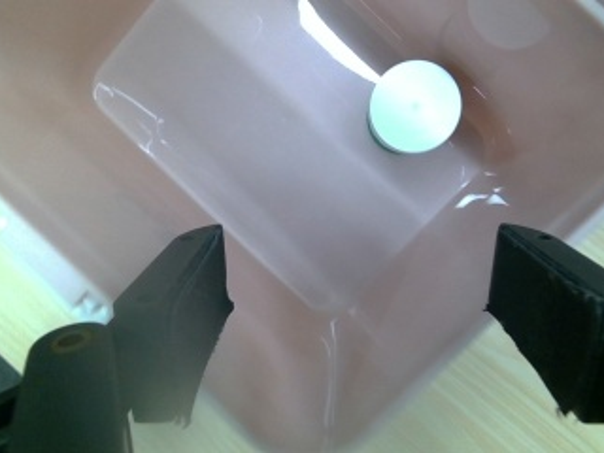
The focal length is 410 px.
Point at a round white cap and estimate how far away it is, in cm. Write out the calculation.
Position in the image: (414, 106)
Opposite edges: (369, 107), (461, 107)
Apparent span = 461 - 369 = 92 px
Real span ≈ 4.1 cm
Distance = focal length * real span / apparent span = 410 * 4.1 / 92 = 18.3 cm
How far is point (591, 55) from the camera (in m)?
0.121
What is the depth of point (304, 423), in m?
0.142
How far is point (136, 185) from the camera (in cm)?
20.9
